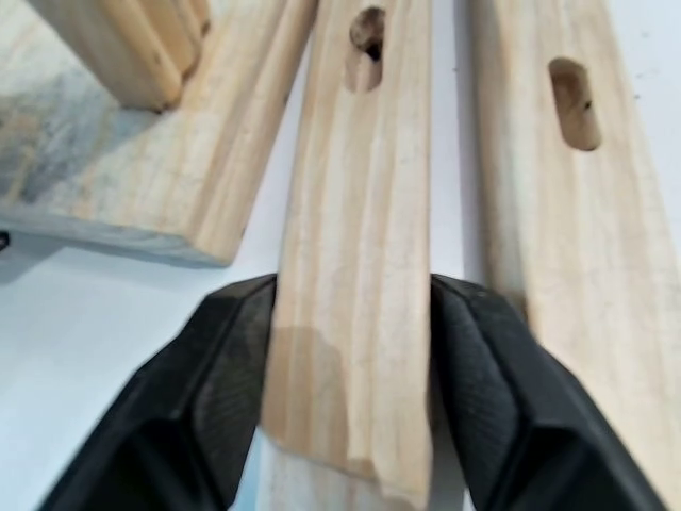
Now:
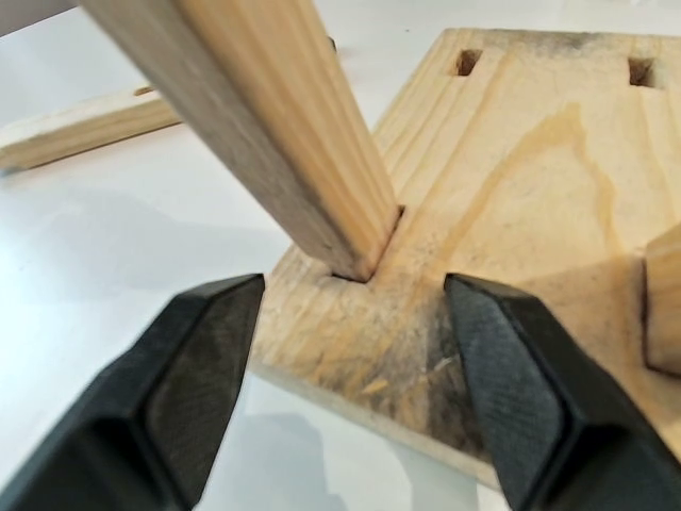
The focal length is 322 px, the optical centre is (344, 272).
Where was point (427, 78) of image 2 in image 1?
out of view
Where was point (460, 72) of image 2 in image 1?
out of view
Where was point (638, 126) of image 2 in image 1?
out of view
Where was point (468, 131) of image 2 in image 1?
out of view
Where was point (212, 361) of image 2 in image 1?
on the gripper
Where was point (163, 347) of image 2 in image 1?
on the gripper
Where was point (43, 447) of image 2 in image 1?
on the gripper
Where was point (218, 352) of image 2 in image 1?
on the gripper
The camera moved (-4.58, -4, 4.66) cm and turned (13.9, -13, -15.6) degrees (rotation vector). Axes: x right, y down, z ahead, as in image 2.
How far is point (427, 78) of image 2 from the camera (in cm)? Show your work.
Match in image 1: out of view, so can't triangulate
Estimated depth ≈ 16.5 cm
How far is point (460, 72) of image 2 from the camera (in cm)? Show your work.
Match in image 1: out of view, so can't triangulate
Estimated depth ≈ 18.2 cm
